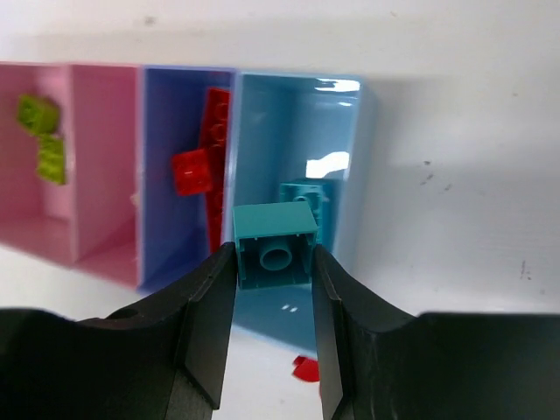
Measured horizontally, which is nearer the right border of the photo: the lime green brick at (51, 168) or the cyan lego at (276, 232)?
the cyan lego

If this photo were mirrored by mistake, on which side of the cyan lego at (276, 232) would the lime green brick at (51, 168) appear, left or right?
right

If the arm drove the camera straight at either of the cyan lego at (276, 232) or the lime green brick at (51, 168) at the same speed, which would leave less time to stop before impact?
the cyan lego

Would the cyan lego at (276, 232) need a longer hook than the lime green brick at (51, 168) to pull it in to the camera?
no

